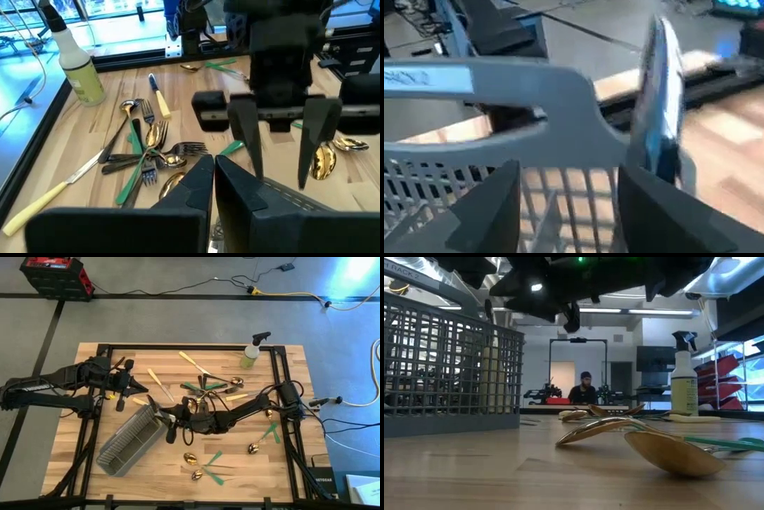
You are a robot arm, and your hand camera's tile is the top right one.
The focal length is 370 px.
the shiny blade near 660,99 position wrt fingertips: Right 0.03 m, up 0.02 m and forward 0.03 m.
